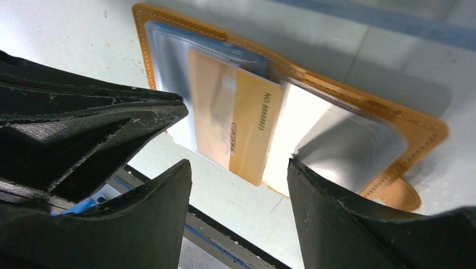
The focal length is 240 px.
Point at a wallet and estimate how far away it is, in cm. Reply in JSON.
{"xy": [275, 113], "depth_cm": 12.1}
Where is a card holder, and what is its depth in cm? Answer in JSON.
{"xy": [420, 131], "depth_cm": 9.9}
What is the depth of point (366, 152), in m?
0.119
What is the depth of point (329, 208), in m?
0.081
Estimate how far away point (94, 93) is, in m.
0.110
